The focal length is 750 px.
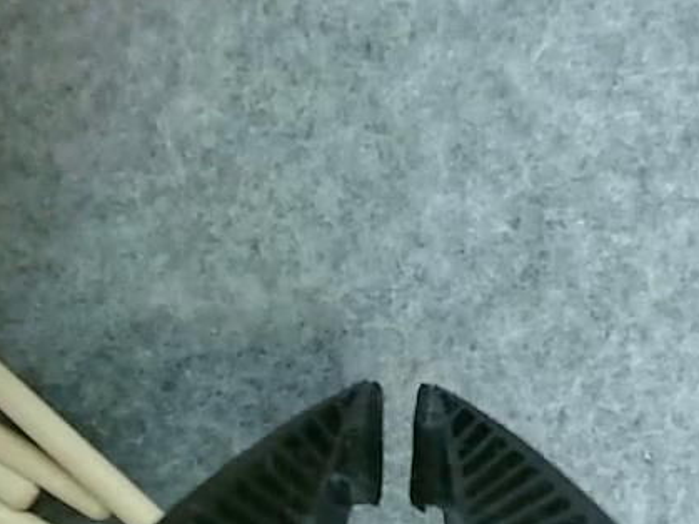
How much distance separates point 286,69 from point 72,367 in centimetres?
7.0

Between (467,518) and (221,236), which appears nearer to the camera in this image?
(467,518)

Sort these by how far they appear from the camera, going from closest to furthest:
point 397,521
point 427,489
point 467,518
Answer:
point 467,518
point 427,489
point 397,521

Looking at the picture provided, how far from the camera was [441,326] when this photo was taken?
0.469ft

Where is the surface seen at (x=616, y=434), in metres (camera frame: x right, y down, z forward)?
(0.051, 0.033, 0.139)

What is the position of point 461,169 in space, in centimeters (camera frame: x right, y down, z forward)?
(2.2, -1.8, 14.5)

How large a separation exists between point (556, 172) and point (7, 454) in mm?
115

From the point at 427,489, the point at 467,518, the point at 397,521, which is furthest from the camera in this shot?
the point at 397,521

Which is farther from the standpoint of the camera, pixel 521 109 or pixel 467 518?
pixel 521 109

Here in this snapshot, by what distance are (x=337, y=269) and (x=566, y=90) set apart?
0.057 meters

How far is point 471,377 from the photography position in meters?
0.142

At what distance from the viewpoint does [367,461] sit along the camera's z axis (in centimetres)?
10.9

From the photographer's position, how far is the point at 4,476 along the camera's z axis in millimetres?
144

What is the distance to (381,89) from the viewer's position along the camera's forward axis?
147 mm

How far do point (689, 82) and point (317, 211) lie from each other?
0.254 ft

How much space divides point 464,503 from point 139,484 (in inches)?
2.92

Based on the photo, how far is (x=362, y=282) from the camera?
0.475 feet

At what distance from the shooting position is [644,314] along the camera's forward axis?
0.140 meters

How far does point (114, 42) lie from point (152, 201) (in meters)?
0.032

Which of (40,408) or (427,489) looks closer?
(427,489)

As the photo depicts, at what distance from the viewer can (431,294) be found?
5.65 inches

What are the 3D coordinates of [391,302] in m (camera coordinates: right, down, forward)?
(0.008, 0.008, 0.144)

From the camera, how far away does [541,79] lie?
5.71 inches
